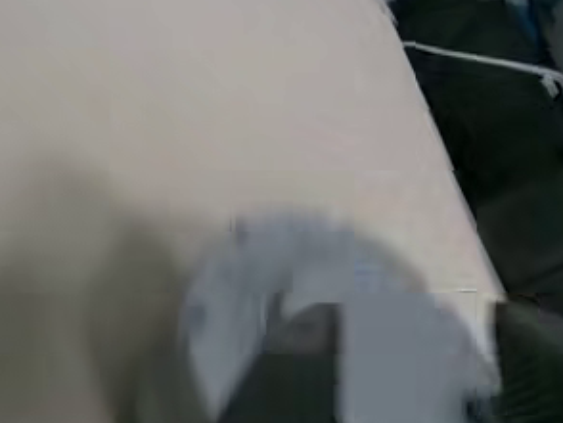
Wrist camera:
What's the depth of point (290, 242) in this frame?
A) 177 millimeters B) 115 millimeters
A)
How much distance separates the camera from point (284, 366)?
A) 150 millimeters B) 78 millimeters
B)
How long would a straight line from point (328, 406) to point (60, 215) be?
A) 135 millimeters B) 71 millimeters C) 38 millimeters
A)
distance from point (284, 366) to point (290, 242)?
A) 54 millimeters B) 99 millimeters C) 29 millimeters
B)
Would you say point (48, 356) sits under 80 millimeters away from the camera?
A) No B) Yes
A)
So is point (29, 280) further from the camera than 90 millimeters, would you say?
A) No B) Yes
B)
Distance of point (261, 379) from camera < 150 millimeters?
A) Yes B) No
A)
